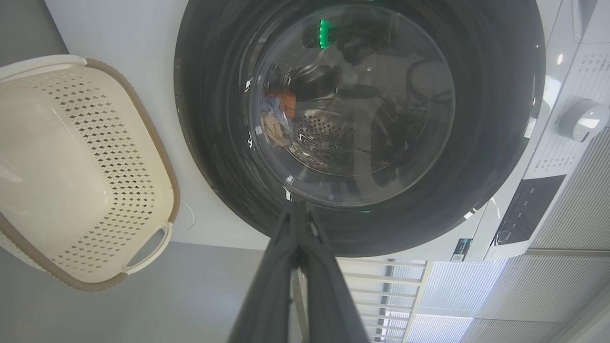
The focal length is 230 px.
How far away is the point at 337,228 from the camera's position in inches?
15.81

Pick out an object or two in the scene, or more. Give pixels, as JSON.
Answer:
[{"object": "basket", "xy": [157, 157]}, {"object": "door", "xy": [476, 200]}, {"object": "clothes", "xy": [279, 112]}]

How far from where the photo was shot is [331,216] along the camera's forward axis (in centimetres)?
40.2

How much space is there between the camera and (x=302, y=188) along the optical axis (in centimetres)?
41.3
